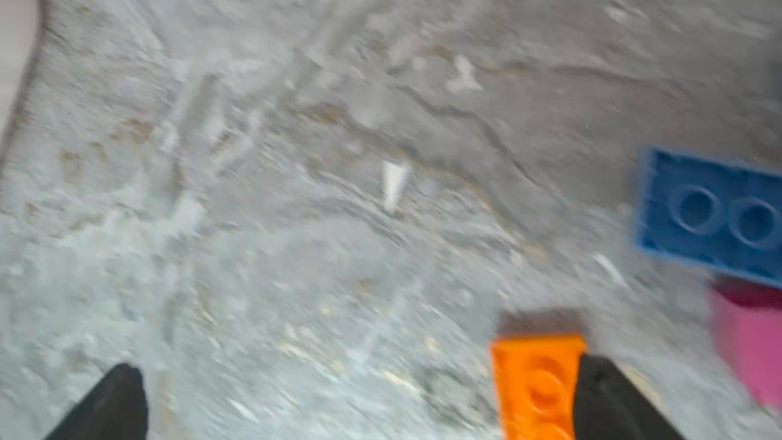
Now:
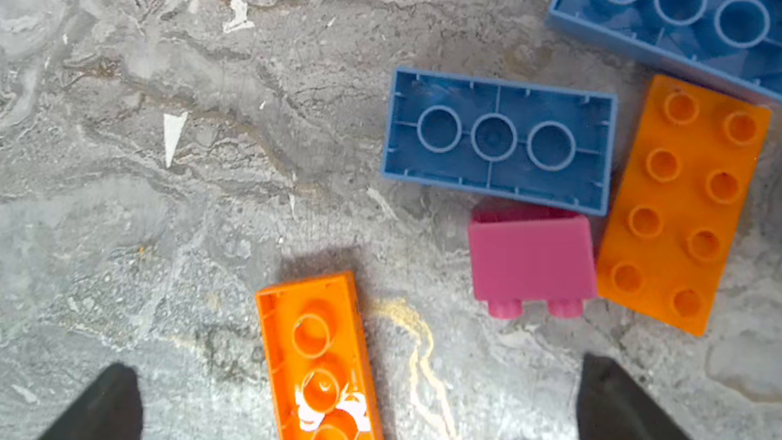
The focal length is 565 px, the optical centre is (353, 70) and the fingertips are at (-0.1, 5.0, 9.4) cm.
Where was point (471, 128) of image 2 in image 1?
[731, 212]
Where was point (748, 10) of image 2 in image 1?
out of view
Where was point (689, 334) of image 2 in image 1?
out of view
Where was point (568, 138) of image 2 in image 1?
out of view
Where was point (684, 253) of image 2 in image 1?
out of view
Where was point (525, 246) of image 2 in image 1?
out of view
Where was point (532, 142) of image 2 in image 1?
out of view
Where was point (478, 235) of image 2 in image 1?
[740, 319]
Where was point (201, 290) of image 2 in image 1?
[418, 333]
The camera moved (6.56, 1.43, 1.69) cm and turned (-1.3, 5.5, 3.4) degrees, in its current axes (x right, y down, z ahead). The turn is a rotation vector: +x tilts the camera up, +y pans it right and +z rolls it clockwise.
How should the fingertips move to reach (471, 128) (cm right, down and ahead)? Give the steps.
Same point in image 1: (731, 212)
Lens distortion: small
With the camera's turn undone = (731, 212) rotated by (1.3, -5.5, -3.4) degrees = (662, 171)
Parallax in x = 662 - 471 = 191 px
Pixels from centre = 662 - 353 = 309 px
Depth = (focal length * move right - pixels from centre * move ahead) / parallax = (565 * 6.56 - 309 * 1.69) / 191 = (3706.4 - 522.21) / 191 = 3184.19 / 191 = 16.7 cm
Right of the camera = (x - centre x) * depth / focal length = (471 - 353) * 16.7 / 565 = 3.5 cm
Down from the camera = (y - centre y) * depth / focal length = (128 - 70) * 16.7 / 565 = 1.7 cm
Offset = (right, down, depth) - fingertips = (3.5, 1.7, 16.7) - (-0.1, 5.0, 9.4) = (3.6, -3.3, 7.3) cm
If I closed now, would that point be between the fingertips? no
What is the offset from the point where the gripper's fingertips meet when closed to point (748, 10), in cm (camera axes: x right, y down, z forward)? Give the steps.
Same point in image 1: out of view, so can't triangulate
Depth: about 15.5 cm
Right of the camera = (x - centre x) * depth / focal length = (748 - 353) * 15.5 / 565 = 10.8 cm
Down from the camera = (y - centre y) * depth / focal length = (10 - 70) * 15.5 / 565 = -1.6 cm
Offset = (right, down, depth) - fingertips = (10.8, -1.6, 15.5) - (-0.1, 5.0, 9.4) = (10.9, -6.6, 6.1) cm
If I closed now, would that point be between the fingertips? no
